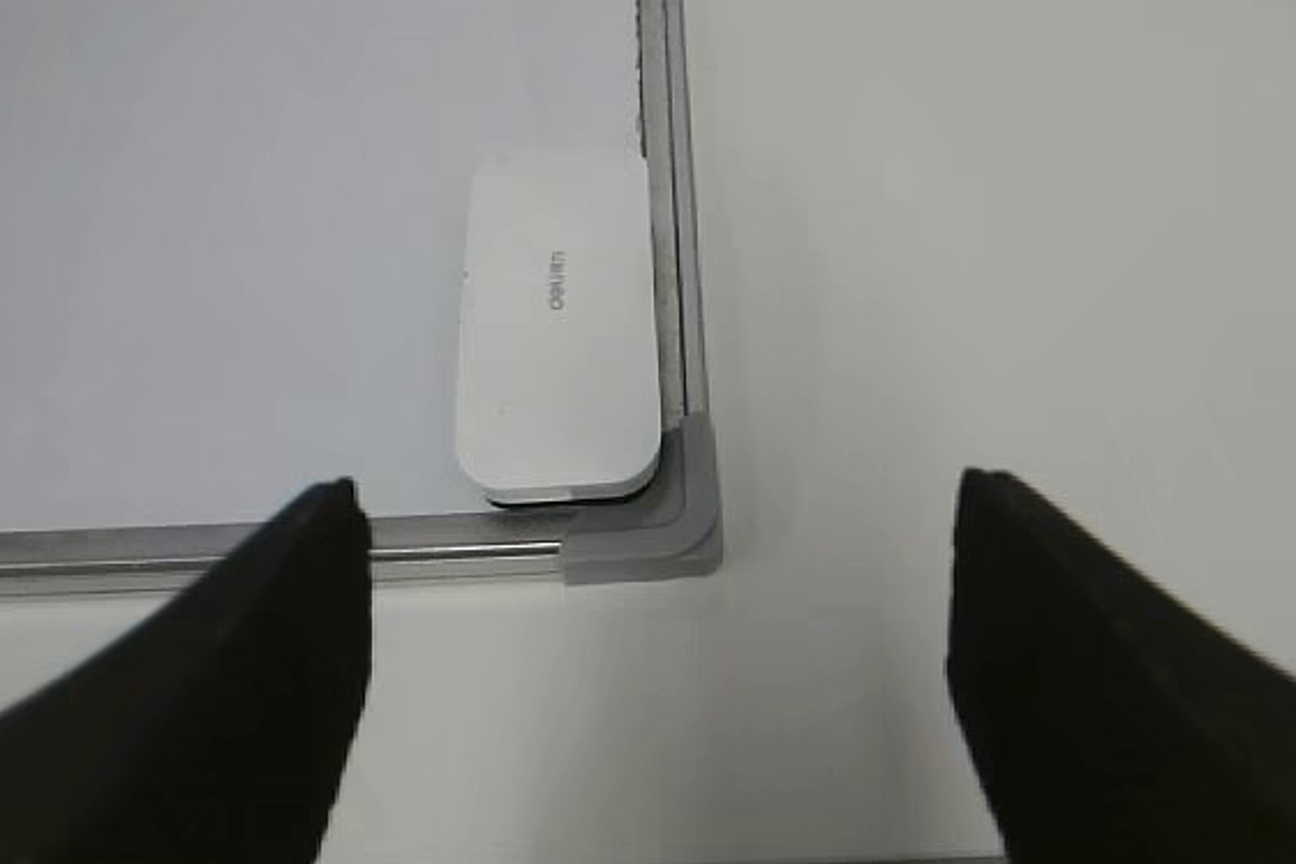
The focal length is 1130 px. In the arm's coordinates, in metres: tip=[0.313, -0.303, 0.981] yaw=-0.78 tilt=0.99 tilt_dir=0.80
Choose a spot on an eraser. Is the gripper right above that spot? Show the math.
Eraser: at (555, 326)
Where the gripper would land: (651, 838)
Error right in the picture ~ -0.028 m
Error up in the picture ~ 0.138 m
Picture right, in the arm's axes = (cos(yaw), sin(yaw)) = (cos(-0.78), sin(-0.78)) = (0.711, -0.703)
Picture up, in the arm's axes = (-sin(yaw), cos(yaw)) = (0.703, 0.711)
Move = error right * picture right + error up * picture up = -0.028 * (0.711, -0.703) + 0.138 * (0.703, 0.711) = (0.077, 0.118) m
Goal = tip + move = (0.313, -0.303) + (0.077, 0.118) = (0.390, -0.185) m
Distance to move = sqrt(0.077**2 + 0.118**2) = 0.141 m
Lined up (within 0.02 m)? 0.141 >= 0.02, so no
